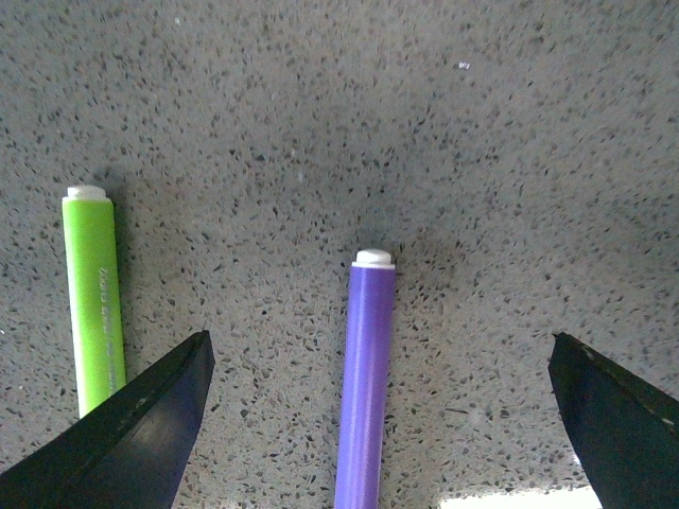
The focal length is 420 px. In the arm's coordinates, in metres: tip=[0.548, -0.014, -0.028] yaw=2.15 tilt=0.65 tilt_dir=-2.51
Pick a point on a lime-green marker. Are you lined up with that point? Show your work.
Lime-green marker: pixel (88, 209)
Going straight down, the gripper lands at: (369, 340)
Offset right in the picture ~ -0.096 m
Offset up in the picture ~ 0.042 m
Picture right, in the arm's axes = (cos(yaw), sin(yaw)) = (cos(2.15), sin(2.15)) = (-0.547, 0.837)
Picture up, in the arm's axes = (-sin(yaw), cos(yaw)) = (-0.837, -0.547)
Move = offset right * picture right + offset up * picture up = -0.096 * (-0.547, 0.837) + 0.042 * (-0.837, -0.547) = (0.017, -0.103) m
New position = tip + move = (0.548, -0.014) + (0.017, -0.103) = (0.565, -0.117) m
Length of the move = sqrt(0.017**2 + (-0.103)**2) = 0.104 m
Lined up (within 0.02 m)? 0.104 >= 0.02, so no
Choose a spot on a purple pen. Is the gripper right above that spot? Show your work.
Purple pen: pixel (373, 273)
Going straight down, the gripper lands at: (369, 340)
Offset right in the picture ~ 0.001 m
Offset up in the picture ~ 0.022 m
Picture right, in the arm's axes = (cos(yaw), sin(yaw)) = (cos(2.15), sin(2.15)) = (-0.547, 0.837)
Picture up, in the arm's axes = (-sin(yaw), cos(yaw)) = (-0.837, -0.547)
Move = offset right * picture right + offset up * picture up = 0.001 * (-0.547, 0.837) + 0.022 * (-0.837, -0.547) = (-0.019, -0.011) m
New position = tip + move = (0.548, -0.014) + (-0.019, -0.011) = (0.529, -0.025) m
Length of the move = sqrt((-0.019)**2 + (-0.011)**2) = 0.022 m
Lined up (within 0.02 m)? 0.022 >= 0.02, so no
